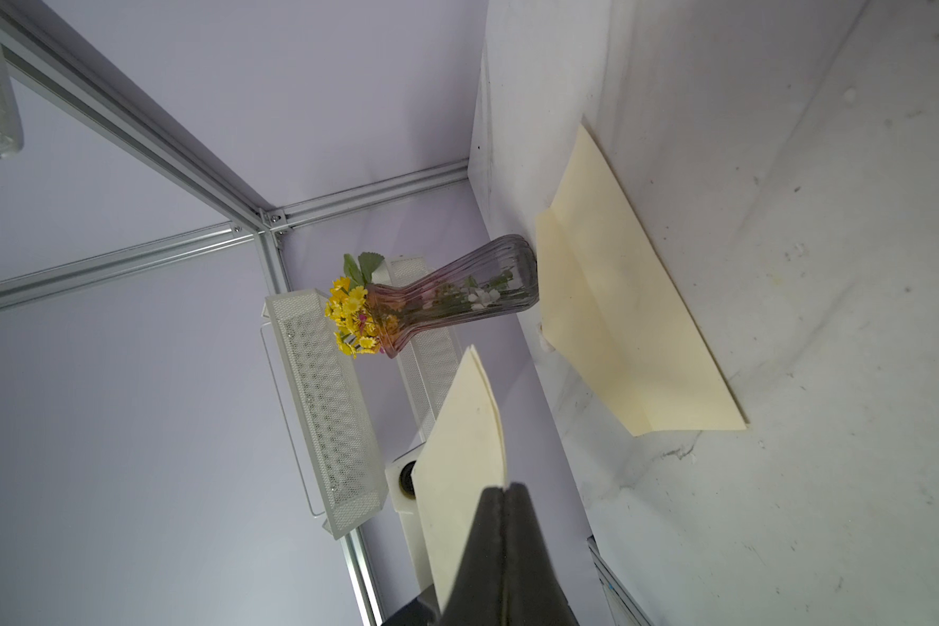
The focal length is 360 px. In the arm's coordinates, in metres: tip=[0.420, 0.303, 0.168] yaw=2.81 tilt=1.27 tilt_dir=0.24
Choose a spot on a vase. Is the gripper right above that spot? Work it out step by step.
Vase: pixel (481, 287)
Spot straight below the gripper: (914, 324)
Offset right in the image ≈ -0.249 m
Offset up in the image ≈ -0.279 m (as if seen from straight overhead; perspective puts the point's pixel above the landing spot)
Image right, in the arm's axes = (cos(yaw), sin(yaw)) = (cos(2.81), sin(2.81)) = (-0.946, 0.326)
Image up, in the arm's axes = (-sin(yaw), cos(yaw)) = (-0.326, -0.946)
Move = offset right * image right + offset up * image up = -0.249 * (-0.946, 0.326) + (-0.279) * (-0.326, -0.946) = (0.327, 0.183) m
Goal = tip + move = (0.420, 0.303) + (0.327, 0.183) = (0.747, 0.486) m
Length of the move = sqrt(0.327^2 + 0.183^2) = 0.375 m
Lined up (within 0.02 m)? 0.375 >= 0.02, so no
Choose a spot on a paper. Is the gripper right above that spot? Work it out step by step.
Paper: pixel (619, 325)
Spot straight below the gripper: (914, 324)
Offset right in the image ≈ -0.100 m
Offset up in the image ≈ -0.170 m
Image right, in the arm's axes = (cos(yaw), sin(yaw)) = (cos(2.81), sin(2.81)) = (-0.946, 0.326)
Image up, in the arm's axes = (-sin(yaw), cos(yaw)) = (-0.326, -0.946)
Move = offset right * image right + offset up * image up = -0.100 * (-0.946, 0.326) + (-0.170) * (-0.326, -0.946) = (0.150, 0.128) m
Goal = tip + move = (0.420, 0.303) + (0.150, 0.128) = (0.570, 0.431) m
Length of the move = sqrt(0.150^2 + 0.128^2) = 0.197 m
Lined up (within 0.02 m)? 0.197 >= 0.02, so no
